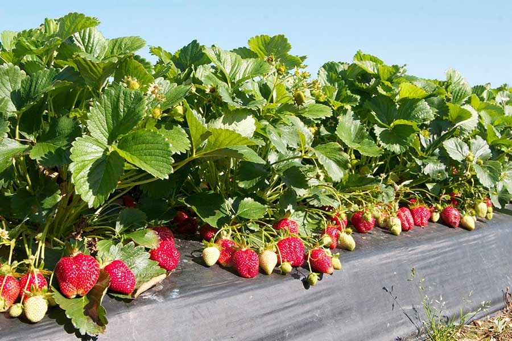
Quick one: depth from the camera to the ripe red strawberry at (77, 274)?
~85.9cm.
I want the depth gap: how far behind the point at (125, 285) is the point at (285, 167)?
~24.1cm.
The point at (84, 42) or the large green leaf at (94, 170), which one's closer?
The large green leaf at (94, 170).
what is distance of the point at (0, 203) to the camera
~96.7cm.
